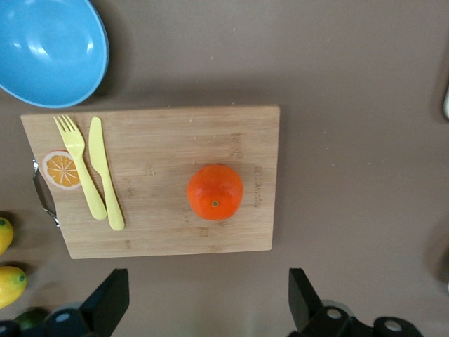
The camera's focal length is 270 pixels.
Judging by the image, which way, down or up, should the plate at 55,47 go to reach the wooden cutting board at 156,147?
Down.
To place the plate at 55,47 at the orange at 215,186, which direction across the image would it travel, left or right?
Right.
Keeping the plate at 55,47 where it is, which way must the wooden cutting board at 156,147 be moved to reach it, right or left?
Left.
